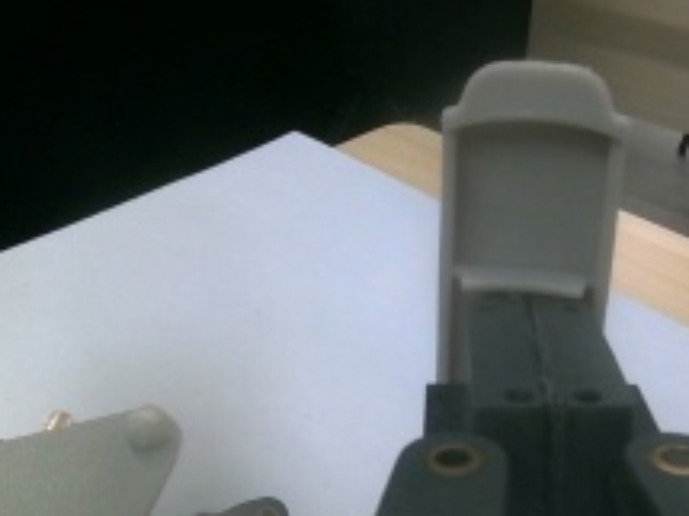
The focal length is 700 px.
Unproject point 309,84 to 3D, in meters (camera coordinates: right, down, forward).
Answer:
(-0.038, -0.209, 0.879)

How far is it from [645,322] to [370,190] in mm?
194

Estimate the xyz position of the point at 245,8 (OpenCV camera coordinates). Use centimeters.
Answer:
(-10.1, -26.5, 78.5)

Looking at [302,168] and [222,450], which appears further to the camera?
[302,168]

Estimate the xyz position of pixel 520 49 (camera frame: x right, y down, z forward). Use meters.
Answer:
(0.299, -0.351, 1.164)

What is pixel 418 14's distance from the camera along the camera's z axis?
95.7cm

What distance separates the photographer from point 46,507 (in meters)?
0.08

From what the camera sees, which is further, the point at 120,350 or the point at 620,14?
the point at 620,14

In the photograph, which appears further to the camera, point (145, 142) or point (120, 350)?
point (145, 142)

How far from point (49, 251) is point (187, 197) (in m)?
0.08

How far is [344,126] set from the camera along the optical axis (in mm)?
946

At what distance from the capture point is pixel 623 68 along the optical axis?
4.573ft

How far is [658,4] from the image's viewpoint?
4.194ft

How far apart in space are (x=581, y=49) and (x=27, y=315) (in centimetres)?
134.3

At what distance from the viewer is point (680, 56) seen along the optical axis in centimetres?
129.0

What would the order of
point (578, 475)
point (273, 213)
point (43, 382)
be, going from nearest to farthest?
1. point (578, 475)
2. point (43, 382)
3. point (273, 213)

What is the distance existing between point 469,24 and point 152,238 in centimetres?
76.1

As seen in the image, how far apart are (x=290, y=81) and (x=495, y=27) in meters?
0.40

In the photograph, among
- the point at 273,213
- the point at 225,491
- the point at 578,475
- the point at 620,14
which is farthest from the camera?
the point at 620,14

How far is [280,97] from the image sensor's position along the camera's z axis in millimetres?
860

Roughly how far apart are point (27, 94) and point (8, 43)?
4.6 cm

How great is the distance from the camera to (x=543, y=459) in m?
0.08

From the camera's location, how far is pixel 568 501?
0.253 feet
